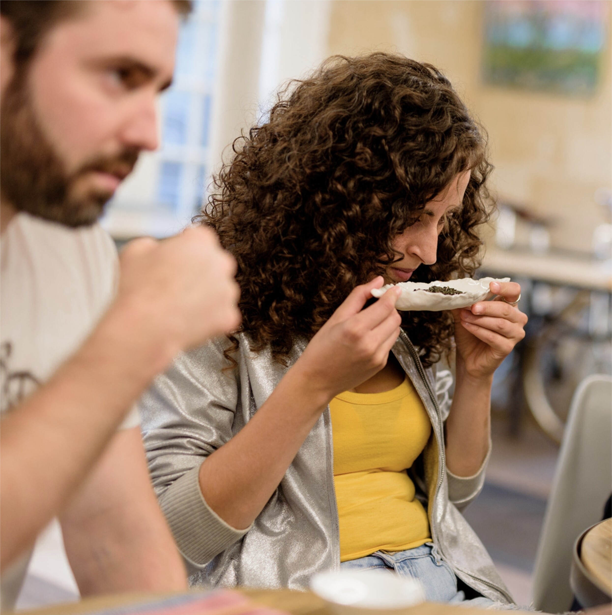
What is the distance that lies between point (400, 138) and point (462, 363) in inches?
17.6

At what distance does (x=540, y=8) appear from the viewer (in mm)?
5750

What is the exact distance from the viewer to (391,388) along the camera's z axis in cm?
136

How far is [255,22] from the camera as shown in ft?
9.91

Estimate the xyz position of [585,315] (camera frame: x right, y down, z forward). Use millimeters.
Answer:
(1976, 57, 5398)

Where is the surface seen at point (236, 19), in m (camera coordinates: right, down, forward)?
(-0.28, -1.14, 3.02)

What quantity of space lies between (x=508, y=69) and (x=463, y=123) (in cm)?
495

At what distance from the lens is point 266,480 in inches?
43.8

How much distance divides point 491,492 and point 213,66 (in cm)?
302

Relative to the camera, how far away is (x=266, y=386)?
4.04 feet

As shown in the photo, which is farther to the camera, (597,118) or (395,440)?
(597,118)

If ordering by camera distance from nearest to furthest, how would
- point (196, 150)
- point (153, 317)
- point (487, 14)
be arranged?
point (153, 317)
point (196, 150)
point (487, 14)

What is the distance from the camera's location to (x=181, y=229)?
149 cm

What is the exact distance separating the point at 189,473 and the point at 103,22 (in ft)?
2.25

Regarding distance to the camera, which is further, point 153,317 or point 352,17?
point 352,17

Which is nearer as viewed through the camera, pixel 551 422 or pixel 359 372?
pixel 359 372

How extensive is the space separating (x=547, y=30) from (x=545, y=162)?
3.28 ft

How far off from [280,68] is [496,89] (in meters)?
1.86

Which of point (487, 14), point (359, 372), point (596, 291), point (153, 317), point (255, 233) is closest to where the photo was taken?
point (153, 317)

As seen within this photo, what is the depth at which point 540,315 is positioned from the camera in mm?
4395

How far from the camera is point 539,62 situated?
19.0 feet

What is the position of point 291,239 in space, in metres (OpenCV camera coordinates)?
(-0.02, -0.11, 1.27)

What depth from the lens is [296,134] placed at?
127cm
